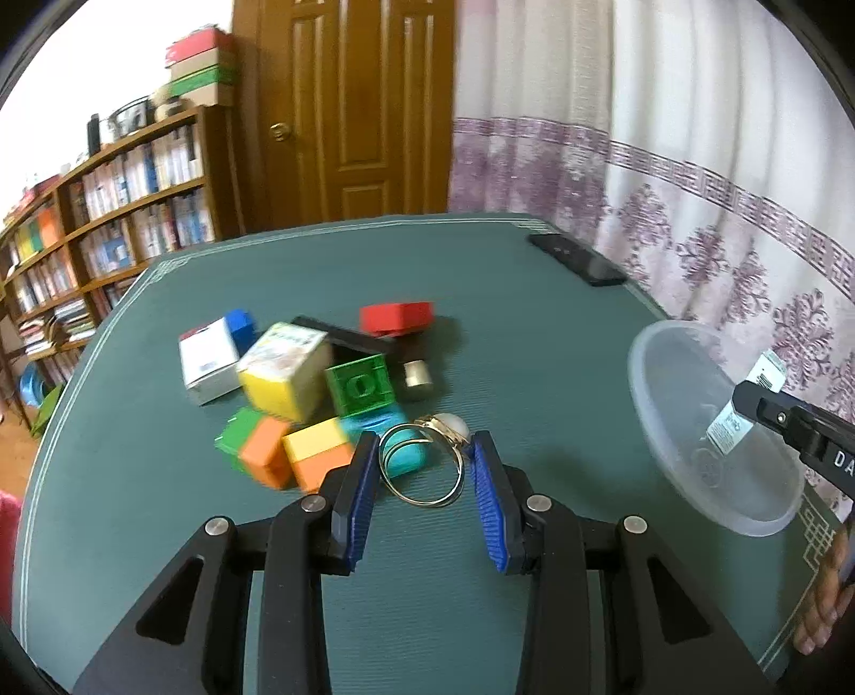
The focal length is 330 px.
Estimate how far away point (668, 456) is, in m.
0.158
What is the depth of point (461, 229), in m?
0.517
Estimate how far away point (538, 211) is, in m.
0.608
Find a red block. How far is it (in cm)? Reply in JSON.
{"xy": [407, 317], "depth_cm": 24.5}
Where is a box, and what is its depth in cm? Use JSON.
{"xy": [209, 353], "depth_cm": 22.7}
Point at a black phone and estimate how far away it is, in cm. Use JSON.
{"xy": [595, 269], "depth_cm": 40.6}
